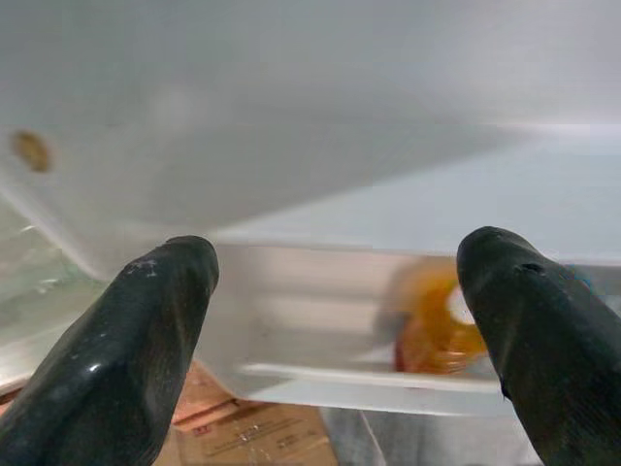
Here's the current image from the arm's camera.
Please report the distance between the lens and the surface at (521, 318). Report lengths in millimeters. 73 mm.
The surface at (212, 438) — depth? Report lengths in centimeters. 69.8 cm.
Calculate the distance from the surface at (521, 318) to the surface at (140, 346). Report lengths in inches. 2.6 in.
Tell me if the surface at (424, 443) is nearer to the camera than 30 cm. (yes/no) No.
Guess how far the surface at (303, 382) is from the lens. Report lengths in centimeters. 42.8 cm.
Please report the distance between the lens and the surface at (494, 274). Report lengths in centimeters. 8.3 cm.
